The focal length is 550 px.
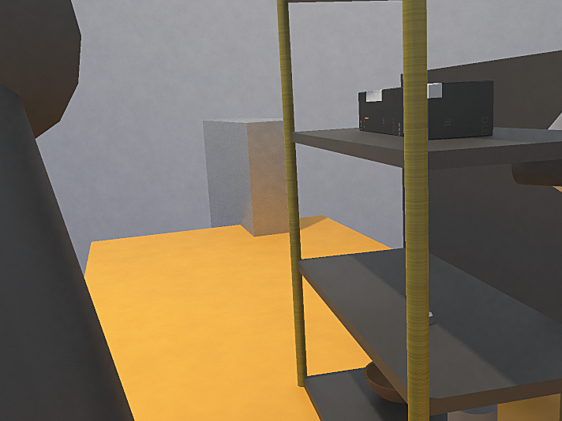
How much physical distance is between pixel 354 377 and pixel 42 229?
0.50 m

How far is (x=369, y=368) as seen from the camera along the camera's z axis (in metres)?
0.62

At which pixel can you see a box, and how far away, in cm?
(445, 110), 37.1 cm

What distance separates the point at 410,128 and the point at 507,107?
3.490ft

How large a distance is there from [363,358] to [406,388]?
39.3 cm

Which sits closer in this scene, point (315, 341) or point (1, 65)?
point (1, 65)

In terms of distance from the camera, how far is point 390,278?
1.792 ft

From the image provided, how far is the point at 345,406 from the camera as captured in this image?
23.24 inches

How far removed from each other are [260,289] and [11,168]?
2.678 ft

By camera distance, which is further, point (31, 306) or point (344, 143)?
point (344, 143)

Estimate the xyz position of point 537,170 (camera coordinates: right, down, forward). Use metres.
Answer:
(0.315, -0.049, 0.673)

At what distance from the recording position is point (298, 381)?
0.66 meters

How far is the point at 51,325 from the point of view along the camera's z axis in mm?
218

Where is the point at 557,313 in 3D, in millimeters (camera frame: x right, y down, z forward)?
(584, 217, 1154)

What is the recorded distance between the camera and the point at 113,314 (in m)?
0.93

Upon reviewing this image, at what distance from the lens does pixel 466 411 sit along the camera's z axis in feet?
1.47

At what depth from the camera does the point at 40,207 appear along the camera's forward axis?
0.23 metres
